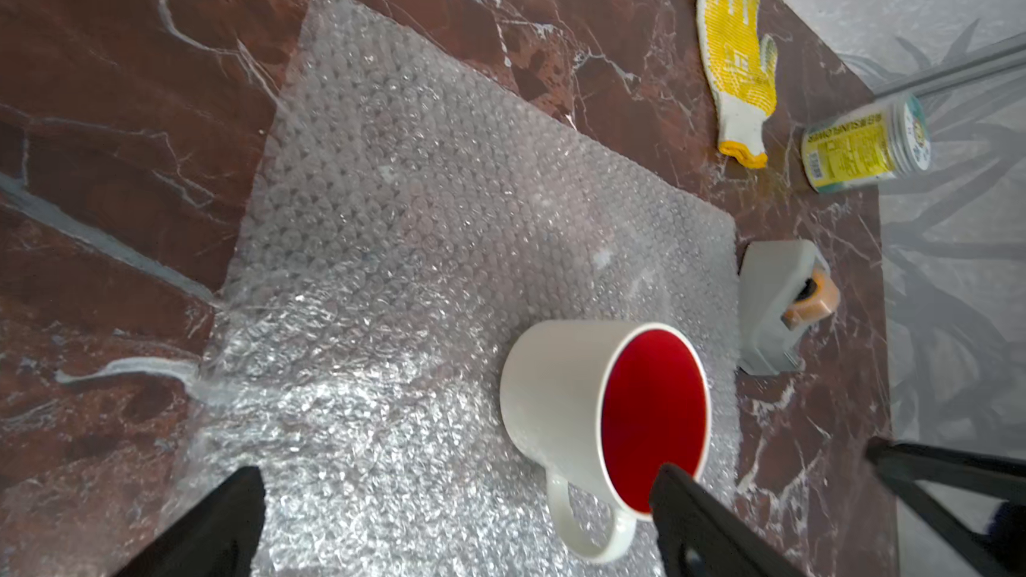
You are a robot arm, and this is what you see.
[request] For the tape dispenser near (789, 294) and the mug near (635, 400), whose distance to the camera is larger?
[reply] The tape dispenser is more distant.
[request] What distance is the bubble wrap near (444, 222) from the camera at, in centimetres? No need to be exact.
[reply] The depth is 24cm.
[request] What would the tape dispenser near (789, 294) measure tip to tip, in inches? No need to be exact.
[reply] Approximately 4in.
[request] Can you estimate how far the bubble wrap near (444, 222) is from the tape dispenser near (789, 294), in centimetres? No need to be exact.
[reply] Best guess: 33cm.
